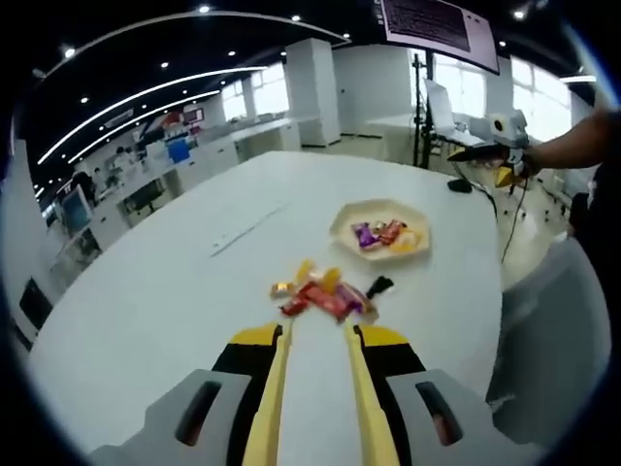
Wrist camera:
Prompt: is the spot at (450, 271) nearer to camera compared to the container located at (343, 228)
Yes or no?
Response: yes

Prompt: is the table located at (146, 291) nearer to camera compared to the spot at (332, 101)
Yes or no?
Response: yes

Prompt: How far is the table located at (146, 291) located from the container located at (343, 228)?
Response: Close to 50.0 cm.

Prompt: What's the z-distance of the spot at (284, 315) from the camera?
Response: Its depth is about 29.6 cm.

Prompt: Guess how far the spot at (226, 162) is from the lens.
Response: It's about 218.6 cm away.

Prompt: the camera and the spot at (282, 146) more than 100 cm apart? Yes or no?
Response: yes

